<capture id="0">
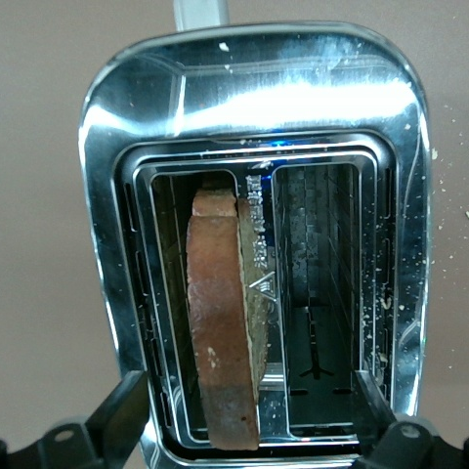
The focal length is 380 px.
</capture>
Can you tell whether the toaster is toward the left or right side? Right.
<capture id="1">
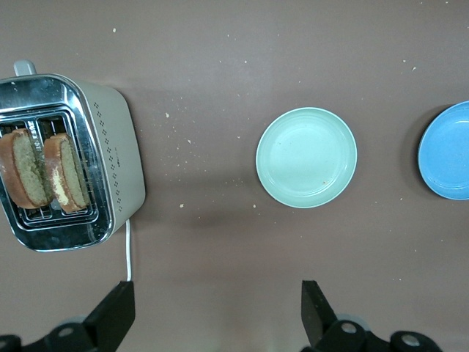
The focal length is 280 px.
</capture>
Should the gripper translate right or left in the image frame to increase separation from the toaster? Right.
